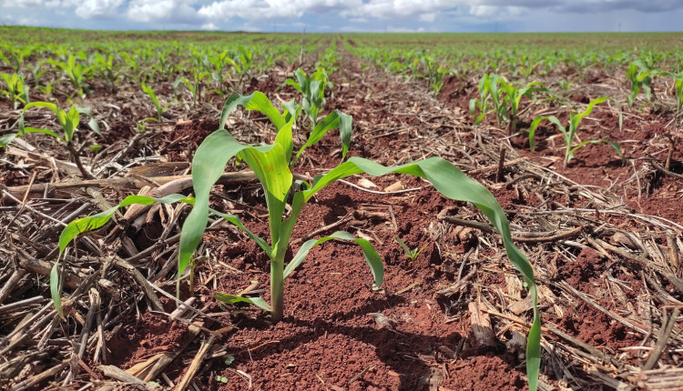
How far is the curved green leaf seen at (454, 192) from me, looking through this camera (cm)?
approx. 32.4cm

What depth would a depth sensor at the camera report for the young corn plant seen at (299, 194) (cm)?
approx. 41.0cm

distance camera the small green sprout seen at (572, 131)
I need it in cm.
approx. 87.5cm

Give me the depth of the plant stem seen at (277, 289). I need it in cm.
approx. 45.4cm

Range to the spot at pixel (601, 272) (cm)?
approx. 51.6cm

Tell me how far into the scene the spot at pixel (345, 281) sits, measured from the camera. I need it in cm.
approx. 53.1cm

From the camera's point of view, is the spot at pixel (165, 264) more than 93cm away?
no

